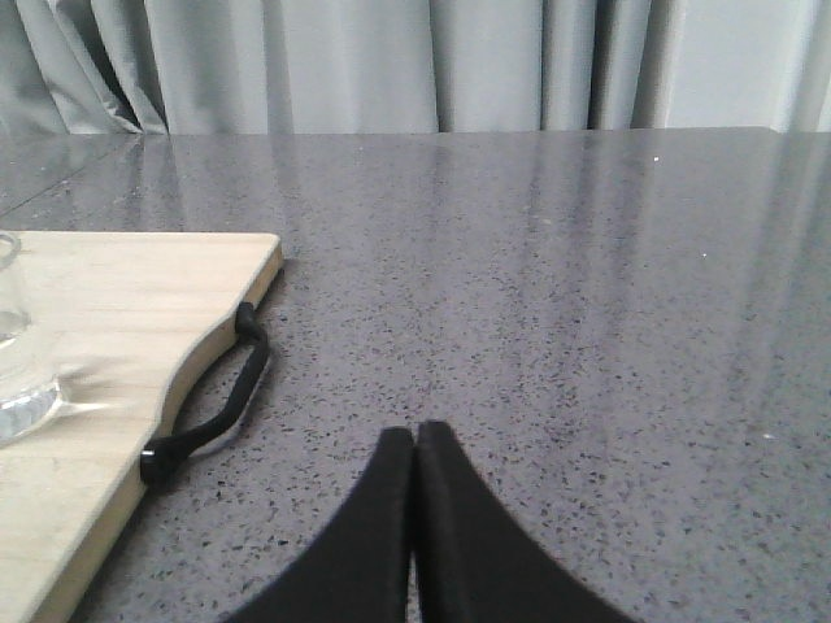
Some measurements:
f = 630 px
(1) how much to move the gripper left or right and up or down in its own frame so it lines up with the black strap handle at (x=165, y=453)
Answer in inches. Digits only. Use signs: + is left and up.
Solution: (+3.3, -2.0)
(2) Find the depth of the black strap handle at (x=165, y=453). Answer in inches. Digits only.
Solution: 8.3
